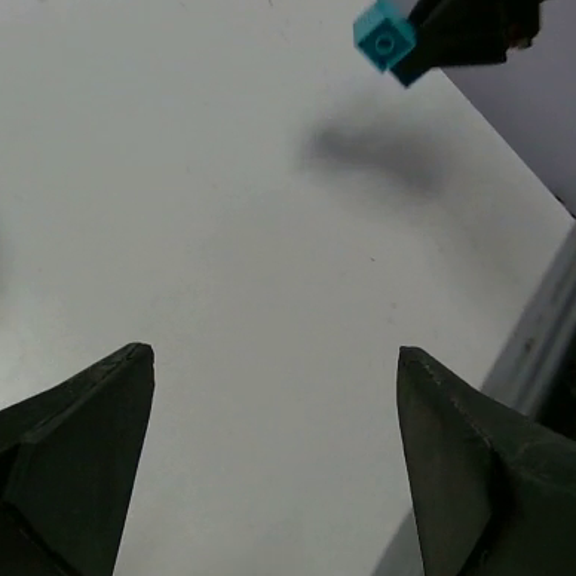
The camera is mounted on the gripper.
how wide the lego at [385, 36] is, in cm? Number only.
4.5
